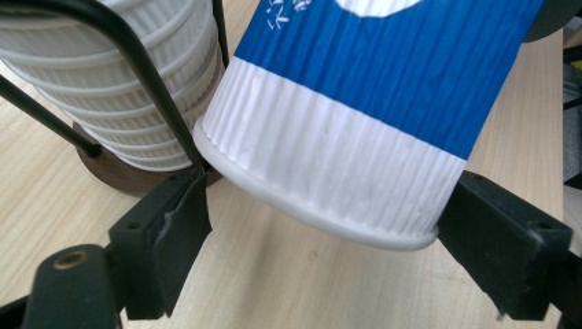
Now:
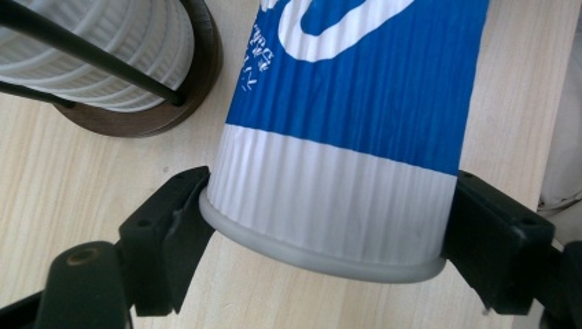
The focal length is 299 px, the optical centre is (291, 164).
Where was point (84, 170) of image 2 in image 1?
[78, 223]
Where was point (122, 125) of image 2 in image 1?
[138, 182]
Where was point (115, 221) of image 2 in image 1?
hidden
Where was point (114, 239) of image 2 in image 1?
hidden
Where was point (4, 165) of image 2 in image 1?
out of view
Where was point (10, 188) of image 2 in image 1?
out of view
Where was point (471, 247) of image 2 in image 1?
on the gripper
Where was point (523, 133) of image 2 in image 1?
hidden
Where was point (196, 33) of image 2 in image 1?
hidden
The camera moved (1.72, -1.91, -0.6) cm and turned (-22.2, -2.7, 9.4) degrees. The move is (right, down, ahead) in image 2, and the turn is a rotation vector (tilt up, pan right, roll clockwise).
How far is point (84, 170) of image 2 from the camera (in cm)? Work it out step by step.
In image 1: (78, 223)
Lens distortion: small
Corrected for the turn = (78, 223) rotated by (22.2, 2.7, -9.4) degrees = (105, 138)
Parallax in y = 138 − 170 = -32 px
Pixels from centre = 138 − 164 = -26 px
Depth = (focal length × move down − pixels from centre × move ahead) ÷ parallax = (299 × (-1.91) − (-26) × (-0.6)) ÷ (-32) = (-571.09 − 15.6) ÷ (-32) = -586.69 ÷ (-32) = 18.3 cm
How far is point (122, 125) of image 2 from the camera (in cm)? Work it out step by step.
In image 1: (138, 182)
Lens distortion: small
Corrected for the turn = (138, 182) rotated by (22.2, 2.7, -9.4) degrees = (146, 89)
Parallax in y = 89 − 125 = -36 px
Pixels from centre = 89 − 164 = -75 px
Depth = (focal length × move down − pixels from centre × move ahead) ÷ parallax = (299 × (-1.91) − (-75) × (-0.6)) ÷ (-36) = (-571.09 − 45) ÷ (-36) = -616.09 ÷ (-36) = 17.1 cm
